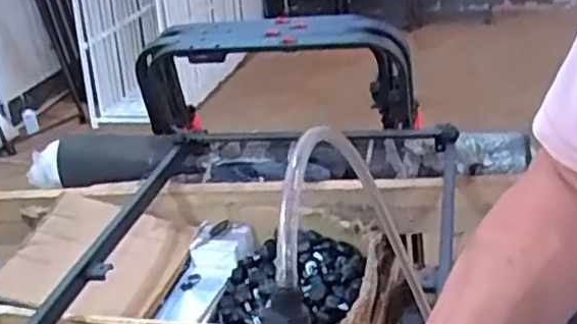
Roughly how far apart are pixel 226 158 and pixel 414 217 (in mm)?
353

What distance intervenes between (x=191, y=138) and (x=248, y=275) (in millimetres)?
296

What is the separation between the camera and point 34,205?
1313 millimetres

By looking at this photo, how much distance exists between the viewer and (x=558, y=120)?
0.441 m

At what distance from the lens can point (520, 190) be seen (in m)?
0.504

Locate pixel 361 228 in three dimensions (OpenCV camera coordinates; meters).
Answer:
(0.112, 0.103, 1.122)

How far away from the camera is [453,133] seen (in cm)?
117.7

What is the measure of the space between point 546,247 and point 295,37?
0.855 metres

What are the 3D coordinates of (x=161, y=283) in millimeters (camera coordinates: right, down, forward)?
(-194, 186, 1112)

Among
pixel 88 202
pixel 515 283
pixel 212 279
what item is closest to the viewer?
pixel 515 283

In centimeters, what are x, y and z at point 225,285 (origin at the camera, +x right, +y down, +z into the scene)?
(-9.8, 19.3, 113.6)

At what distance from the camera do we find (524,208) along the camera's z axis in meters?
0.487

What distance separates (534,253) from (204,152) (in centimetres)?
92.4

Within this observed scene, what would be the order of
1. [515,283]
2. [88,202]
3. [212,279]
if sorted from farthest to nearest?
1. [88,202]
2. [212,279]
3. [515,283]

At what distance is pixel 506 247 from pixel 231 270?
741mm

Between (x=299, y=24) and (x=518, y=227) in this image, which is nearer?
(x=518, y=227)

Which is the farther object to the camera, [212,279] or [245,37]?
[245,37]

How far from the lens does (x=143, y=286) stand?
1.128 meters

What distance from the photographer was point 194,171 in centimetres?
132.8

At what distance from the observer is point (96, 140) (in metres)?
1.475

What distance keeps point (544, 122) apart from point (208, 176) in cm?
90.0

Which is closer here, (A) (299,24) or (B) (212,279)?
(B) (212,279)

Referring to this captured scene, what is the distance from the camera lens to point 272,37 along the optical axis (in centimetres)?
130.2
